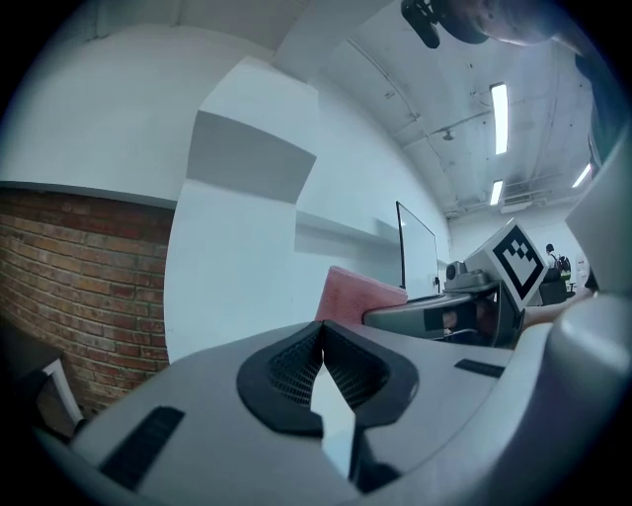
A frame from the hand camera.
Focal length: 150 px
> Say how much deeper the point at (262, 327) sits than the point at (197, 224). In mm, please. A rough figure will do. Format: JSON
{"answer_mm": 75}
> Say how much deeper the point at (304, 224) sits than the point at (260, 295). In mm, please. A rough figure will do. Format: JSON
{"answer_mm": 345}
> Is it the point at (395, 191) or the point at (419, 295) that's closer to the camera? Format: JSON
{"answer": "point at (419, 295)"}
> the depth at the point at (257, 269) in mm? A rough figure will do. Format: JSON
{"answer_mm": 466}
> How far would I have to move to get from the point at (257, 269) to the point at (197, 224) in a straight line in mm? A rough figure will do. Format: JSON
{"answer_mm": 232}
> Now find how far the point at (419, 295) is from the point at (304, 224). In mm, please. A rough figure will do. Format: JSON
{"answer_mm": 1028}
